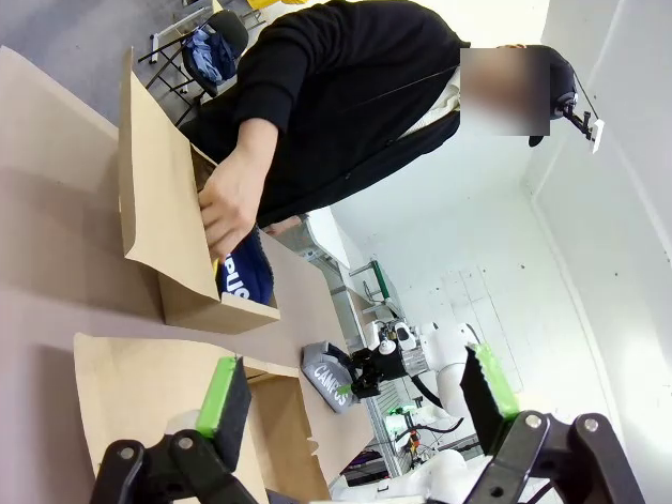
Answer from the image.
**Pixel 623,238 or pixel 219,446, farther from camera?**
pixel 623,238

**Could you estimate how far pixel 75,105 is from the camera (inches)? Just the number.**
15.6

**depth check: pixel 199,454 beyond pixel 397,144?**
no

**Depth of pixel 365,29 from the viewer (inches)? Just the number.**
23.6

**Distance between pixel 397,144 and pixel 609,441 please
In inches, please. Just the number.**
30.3

**If you measured straight from pixel 623,238 to pixel 75,105 with a ruler, what would you get (inches)? Just the number.**
123.3

